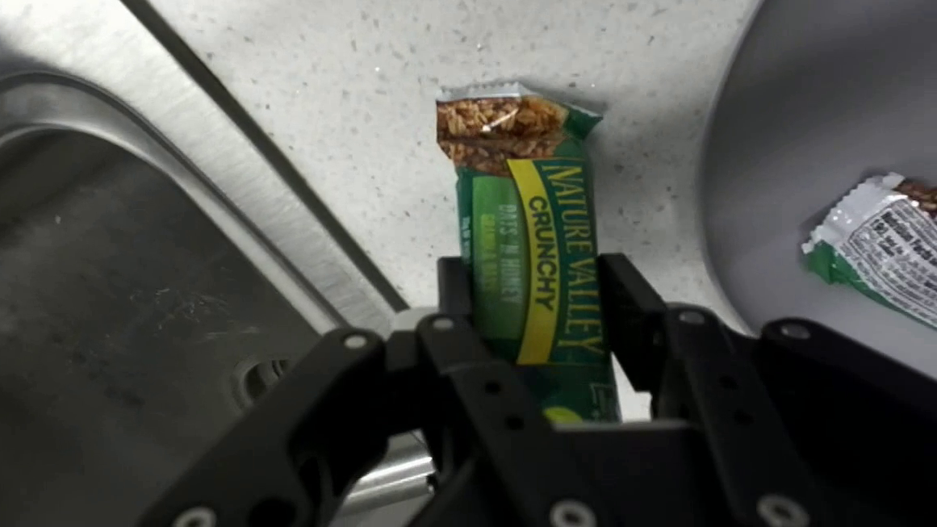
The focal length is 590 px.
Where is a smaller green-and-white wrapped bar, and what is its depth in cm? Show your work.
Pixel: (893, 248)
Edge pixels: (865, 294), (908, 196)
Apparent size = sqrt((908 - 865)^2 + (294 - 196)^2) = 107 px
True size: about 3.8 cm
Distance = focal length * true size / apparent size = 590 * 3.8 / 107 = 21.0 cm
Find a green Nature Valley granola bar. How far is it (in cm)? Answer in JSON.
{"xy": [529, 217], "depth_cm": 16.6}
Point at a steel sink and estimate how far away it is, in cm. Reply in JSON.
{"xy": [123, 51], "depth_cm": 20.5}
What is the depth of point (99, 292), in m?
0.452
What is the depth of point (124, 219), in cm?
40.9
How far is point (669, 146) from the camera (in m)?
0.211
